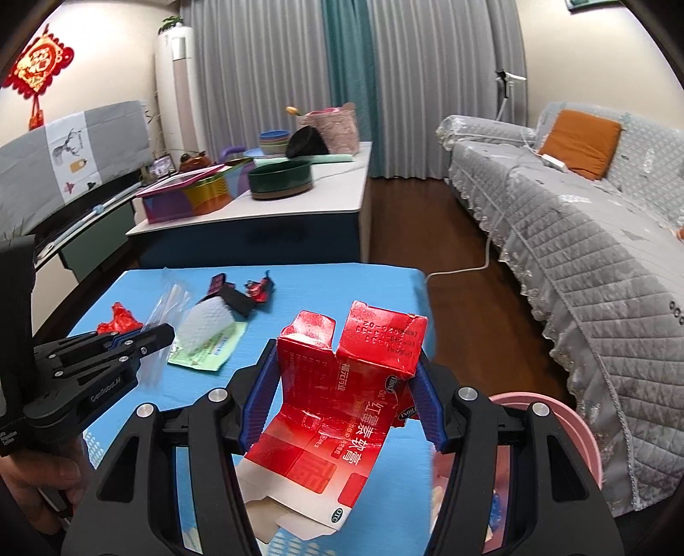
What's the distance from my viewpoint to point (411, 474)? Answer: Roughly 0.179 metres from the viewpoint.
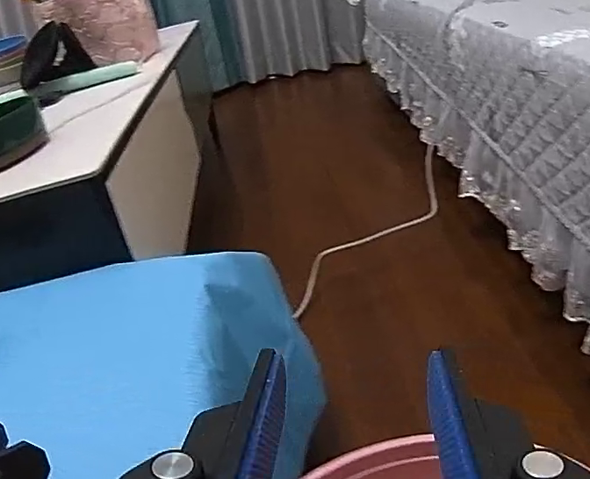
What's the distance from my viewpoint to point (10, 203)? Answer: Roughly 0.484 metres from the viewpoint.
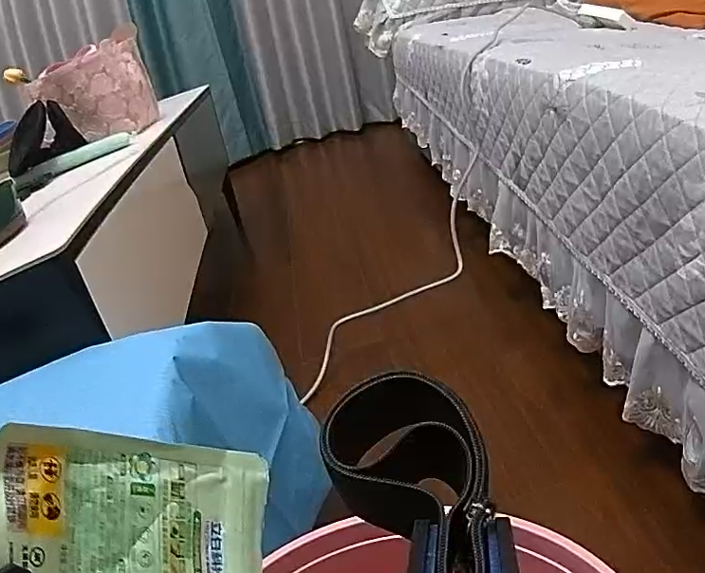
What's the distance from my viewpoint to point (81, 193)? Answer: Roughly 0.660 metres from the viewpoint.
